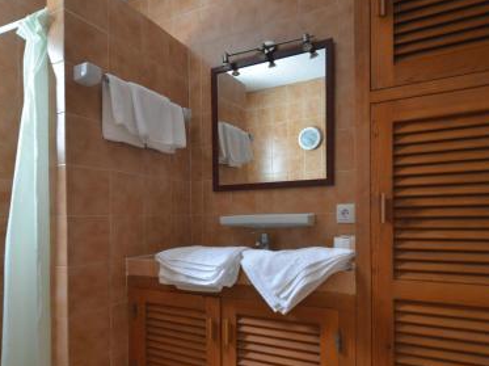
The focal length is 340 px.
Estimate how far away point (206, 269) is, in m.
1.482
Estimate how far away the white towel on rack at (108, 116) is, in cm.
160.6
